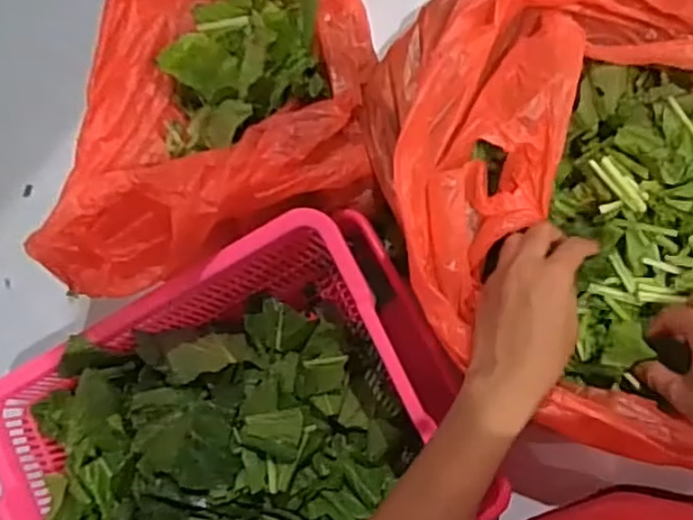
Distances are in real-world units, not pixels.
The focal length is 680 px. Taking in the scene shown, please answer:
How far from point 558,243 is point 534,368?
0.10 meters

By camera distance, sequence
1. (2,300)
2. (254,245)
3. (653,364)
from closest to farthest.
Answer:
1. (653,364)
2. (254,245)
3. (2,300)

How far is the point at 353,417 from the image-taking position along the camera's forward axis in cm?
55.6

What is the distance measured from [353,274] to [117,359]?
223mm

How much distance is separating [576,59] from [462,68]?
0.08 meters

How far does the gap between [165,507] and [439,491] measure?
25.5 cm

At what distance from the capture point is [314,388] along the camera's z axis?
56.1 centimetres

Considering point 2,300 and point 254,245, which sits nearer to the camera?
point 254,245

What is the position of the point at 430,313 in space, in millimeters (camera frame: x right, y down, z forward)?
(59, 37, 463)

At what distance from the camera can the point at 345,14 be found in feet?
1.98

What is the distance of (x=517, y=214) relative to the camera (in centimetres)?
47.5

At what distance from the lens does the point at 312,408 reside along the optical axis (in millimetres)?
551

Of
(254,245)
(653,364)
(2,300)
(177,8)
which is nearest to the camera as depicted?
(653,364)

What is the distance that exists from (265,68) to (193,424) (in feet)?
0.92

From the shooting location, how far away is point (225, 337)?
2.000 feet

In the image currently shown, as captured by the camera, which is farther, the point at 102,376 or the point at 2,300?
the point at 2,300

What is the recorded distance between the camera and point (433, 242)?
0.48 m

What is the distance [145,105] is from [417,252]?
270mm

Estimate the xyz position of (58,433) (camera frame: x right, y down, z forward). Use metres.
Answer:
(-0.243, 0.152, 0.616)

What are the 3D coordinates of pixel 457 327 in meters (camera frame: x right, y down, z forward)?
(0.078, 0.048, 0.464)

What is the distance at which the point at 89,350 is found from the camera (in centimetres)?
57.4

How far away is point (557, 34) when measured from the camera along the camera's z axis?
46.8 centimetres

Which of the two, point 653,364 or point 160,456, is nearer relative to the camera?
point 653,364
